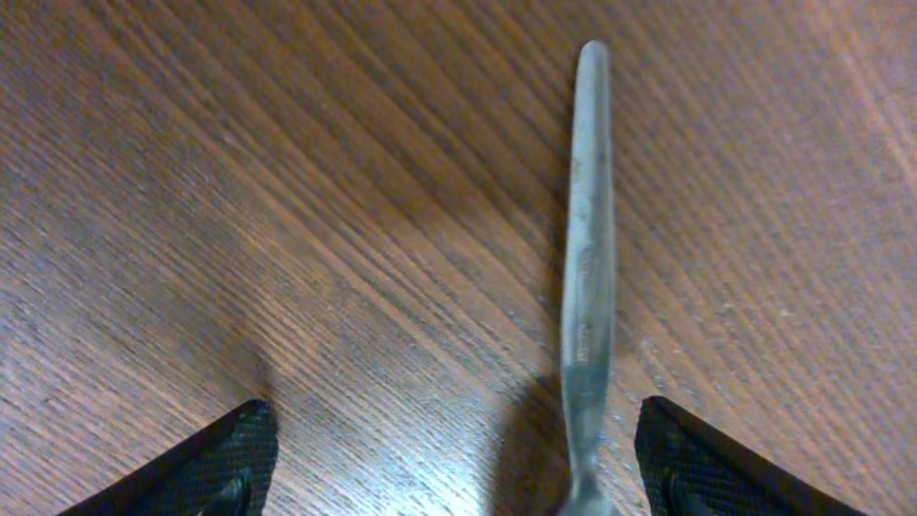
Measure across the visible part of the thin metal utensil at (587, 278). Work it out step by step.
True span ≈ 1.1 cm
Edge pixels: (563, 278), (613, 278)
Apparent span = 613 - 563 = 50 px
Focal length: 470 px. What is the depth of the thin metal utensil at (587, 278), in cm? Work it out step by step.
Depth = focal length × true span / apparent span = 470 × 1.1 / 50 = 10.3 cm
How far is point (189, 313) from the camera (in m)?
0.091
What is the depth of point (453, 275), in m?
0.097
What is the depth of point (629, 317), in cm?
10.5
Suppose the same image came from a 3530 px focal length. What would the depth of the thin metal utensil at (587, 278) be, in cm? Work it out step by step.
Depth = focal length × true span / apparent span = 3530 × 1.1 / 50 = 77.7 cm
